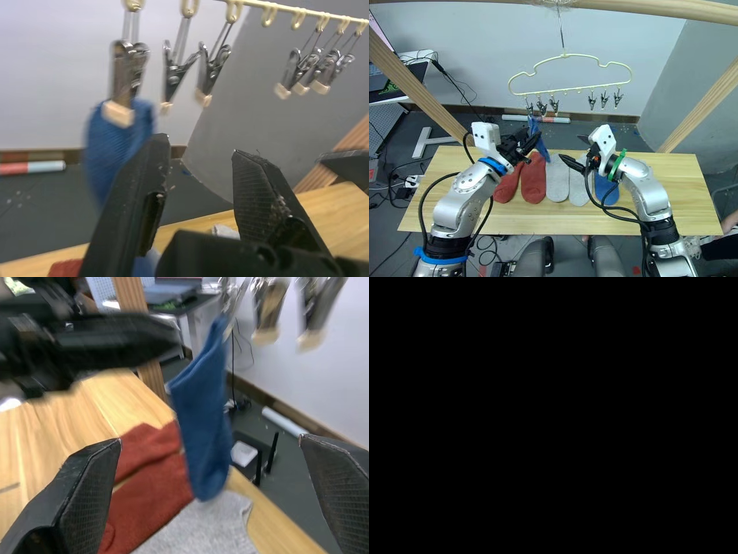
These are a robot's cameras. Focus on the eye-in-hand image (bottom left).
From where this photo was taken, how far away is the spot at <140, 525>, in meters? approximately 0.281 meters
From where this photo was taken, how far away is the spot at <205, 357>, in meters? approximately 0.191 meters
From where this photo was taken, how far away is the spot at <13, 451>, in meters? approximately 0.431 meters
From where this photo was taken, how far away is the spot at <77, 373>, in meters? approximately 0.151 meters
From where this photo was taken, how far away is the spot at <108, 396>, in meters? approximately 0.513 meters
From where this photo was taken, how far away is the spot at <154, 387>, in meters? approximately 0.564 meters
